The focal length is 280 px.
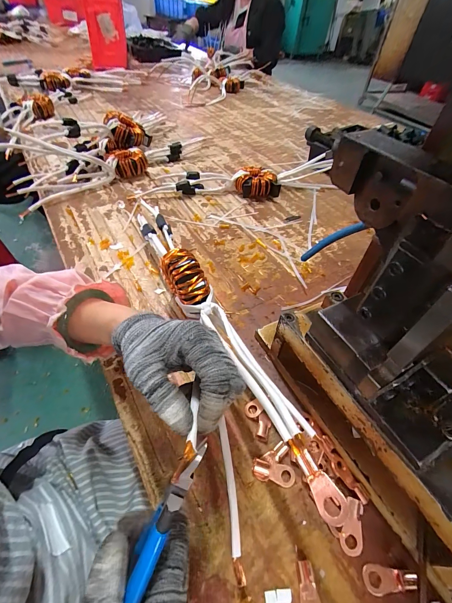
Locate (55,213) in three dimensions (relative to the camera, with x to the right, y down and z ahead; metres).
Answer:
(-0.327, -0.169, 0.533)

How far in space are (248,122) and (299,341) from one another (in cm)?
89.1

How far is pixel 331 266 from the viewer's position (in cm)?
48.6

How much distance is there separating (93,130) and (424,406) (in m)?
0.806

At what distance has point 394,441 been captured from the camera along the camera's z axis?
0.716 feet

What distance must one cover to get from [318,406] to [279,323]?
10.2 cm

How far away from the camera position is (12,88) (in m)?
1.001

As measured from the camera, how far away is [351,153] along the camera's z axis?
0.207m

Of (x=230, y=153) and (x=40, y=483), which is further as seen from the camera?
(x=230, y=153)

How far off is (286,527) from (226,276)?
32.6cm

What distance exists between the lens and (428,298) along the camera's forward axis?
0.158m

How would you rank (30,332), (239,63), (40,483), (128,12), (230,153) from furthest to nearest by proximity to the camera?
(128,12) > (239,63) > (230,153) > (40,483) > (30,332)

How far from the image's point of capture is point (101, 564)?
0.155 m

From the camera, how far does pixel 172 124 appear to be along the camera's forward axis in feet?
2.821

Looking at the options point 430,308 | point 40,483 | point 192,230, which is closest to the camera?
point 430,308

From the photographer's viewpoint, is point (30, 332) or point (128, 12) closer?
point (30, 332)

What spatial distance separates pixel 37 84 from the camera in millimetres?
1006

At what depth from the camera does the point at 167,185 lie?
2.008 feet

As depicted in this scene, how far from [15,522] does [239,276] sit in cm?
37.6

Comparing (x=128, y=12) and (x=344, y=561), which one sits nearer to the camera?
(x=344, y=561)

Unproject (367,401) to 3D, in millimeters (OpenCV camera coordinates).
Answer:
(118, 83, 233)

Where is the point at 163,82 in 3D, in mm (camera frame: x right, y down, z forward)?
(-266, -934, 1190)

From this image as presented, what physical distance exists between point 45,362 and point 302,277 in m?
1.038
